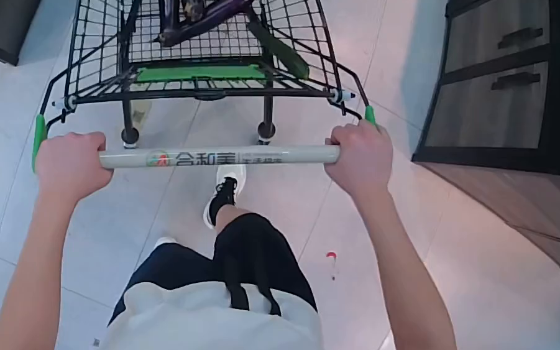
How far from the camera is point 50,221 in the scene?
0.401 meters

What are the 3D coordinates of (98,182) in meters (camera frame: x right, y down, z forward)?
(-0.244, 0.008, 0.478)

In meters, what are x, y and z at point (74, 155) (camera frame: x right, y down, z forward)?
(-0.267, -0.029, 0.451)

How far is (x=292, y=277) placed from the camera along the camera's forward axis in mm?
656

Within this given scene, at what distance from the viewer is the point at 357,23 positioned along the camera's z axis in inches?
59.65

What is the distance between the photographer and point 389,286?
473 mm

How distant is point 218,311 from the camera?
45.5 centimetres

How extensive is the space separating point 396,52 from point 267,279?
126.5 cm

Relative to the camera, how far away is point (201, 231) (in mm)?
1373

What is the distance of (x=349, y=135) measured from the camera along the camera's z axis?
22.16 inches

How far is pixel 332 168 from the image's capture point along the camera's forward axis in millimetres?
581

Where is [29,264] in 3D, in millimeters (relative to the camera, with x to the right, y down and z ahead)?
(-285, 104, 364)

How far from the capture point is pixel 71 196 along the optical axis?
434 millimetres
